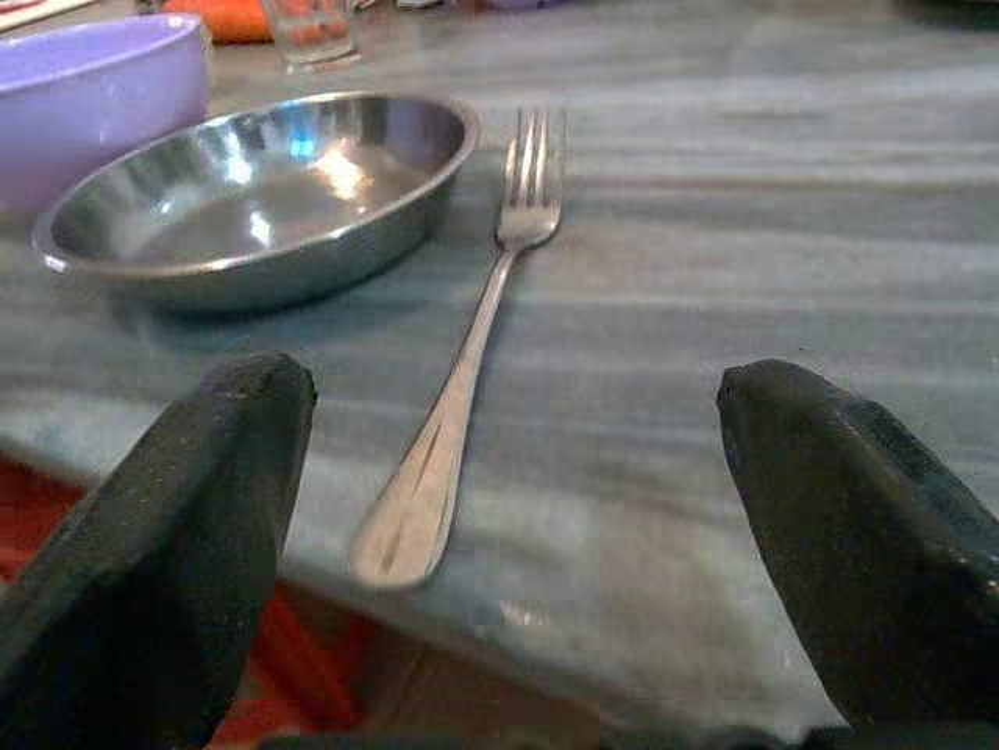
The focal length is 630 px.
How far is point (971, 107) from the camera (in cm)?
24.7
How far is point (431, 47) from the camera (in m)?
0.493
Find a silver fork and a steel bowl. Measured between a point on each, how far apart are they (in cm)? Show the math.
Silver fork: pixel (400, 539), depth: about 12.7 cm
Steel bowl: pixel (272, 207), depth: about 25.9 cm
Offset across the image: about 12.4 cm
Depth offset = 25.9 - 12.7 = 13.2 cm
Straight-line distance = sqrt(offset across the image^2 + depth offset^2) = sqrt(12.4^2 + 13.2^2) = 18.1 cm
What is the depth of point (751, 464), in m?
0.093
